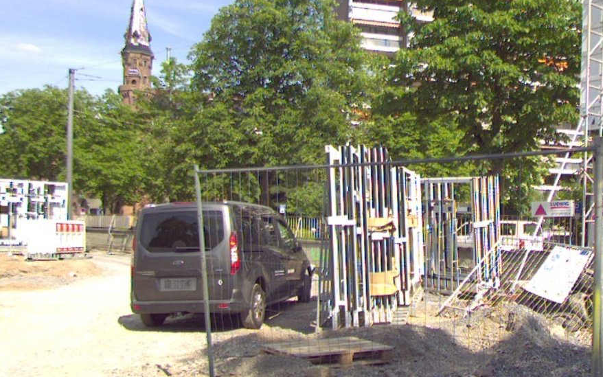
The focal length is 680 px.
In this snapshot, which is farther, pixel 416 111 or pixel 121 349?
pixel 416 111

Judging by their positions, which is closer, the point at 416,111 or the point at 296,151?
the point at 416,111

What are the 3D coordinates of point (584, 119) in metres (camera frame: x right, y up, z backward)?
(5.68, 1.34, -13.32)

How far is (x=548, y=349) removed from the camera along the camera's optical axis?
7497 millimetres

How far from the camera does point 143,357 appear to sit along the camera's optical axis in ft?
25.4

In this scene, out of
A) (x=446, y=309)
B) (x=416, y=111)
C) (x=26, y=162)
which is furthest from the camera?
(x=26, y=162)

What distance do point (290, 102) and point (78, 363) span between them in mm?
24042

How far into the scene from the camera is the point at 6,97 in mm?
55691

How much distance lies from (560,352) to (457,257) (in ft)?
26.2

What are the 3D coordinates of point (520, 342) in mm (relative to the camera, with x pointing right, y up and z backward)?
(2522, -1692, -7535)

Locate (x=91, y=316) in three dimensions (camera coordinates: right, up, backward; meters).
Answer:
(-3.39, -2.02, -11.35)

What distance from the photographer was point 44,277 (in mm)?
17493

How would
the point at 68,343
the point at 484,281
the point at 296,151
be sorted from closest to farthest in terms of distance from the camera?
the point at 68,343 < the point at 484,281 < the point at 296,151

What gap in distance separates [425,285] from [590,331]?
5456 millimetres

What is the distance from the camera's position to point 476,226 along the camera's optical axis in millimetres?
13727

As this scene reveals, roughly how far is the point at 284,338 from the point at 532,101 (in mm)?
12720

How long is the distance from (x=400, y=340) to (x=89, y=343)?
158 inches

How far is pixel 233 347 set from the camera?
7.67m

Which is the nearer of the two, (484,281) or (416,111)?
(484,281)

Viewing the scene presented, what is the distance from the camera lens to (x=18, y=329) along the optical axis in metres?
9.84

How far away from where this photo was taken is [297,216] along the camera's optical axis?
16.8 feet

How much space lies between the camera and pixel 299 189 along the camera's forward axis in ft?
16.7

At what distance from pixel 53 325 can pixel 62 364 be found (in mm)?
2907
